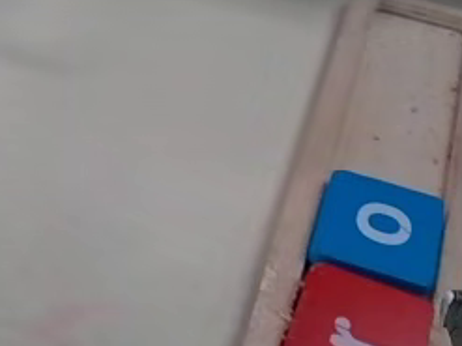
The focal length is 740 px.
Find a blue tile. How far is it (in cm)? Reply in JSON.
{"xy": [378, 227], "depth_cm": 18.1}
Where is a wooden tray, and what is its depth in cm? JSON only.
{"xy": [416, 109], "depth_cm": 21.8}
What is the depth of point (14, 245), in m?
0.19
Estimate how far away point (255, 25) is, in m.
0.24
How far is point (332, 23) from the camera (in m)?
0.25
